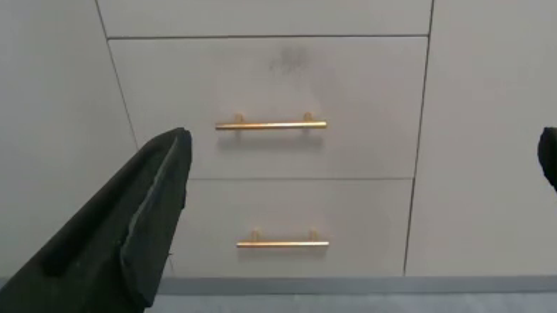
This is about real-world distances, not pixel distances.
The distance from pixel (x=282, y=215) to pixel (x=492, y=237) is 371 millimetres.
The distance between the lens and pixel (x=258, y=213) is 776 millimetres.
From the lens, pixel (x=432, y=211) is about 745 millimetres away.
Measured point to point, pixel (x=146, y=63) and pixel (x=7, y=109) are 221 millimetres apart.
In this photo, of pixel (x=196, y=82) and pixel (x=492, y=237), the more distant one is pixel (x=492, y=237).
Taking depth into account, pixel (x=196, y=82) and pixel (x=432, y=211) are 427 millimetres apart.
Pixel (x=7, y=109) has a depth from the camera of 685 millimetres.
